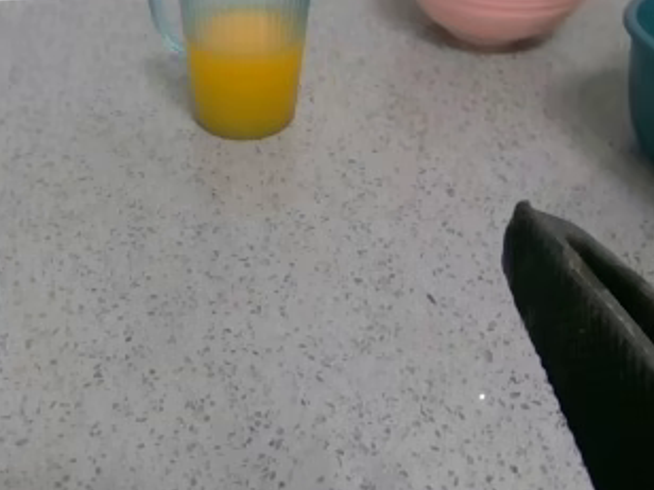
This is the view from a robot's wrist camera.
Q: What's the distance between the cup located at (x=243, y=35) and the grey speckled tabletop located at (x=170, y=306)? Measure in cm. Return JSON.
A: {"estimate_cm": 16.9}
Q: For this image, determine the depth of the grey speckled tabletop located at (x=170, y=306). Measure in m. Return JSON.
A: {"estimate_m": 0.348}
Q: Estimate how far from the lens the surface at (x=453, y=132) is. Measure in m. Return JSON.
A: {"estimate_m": 0.484}
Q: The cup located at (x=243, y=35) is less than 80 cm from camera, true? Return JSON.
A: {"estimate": true}
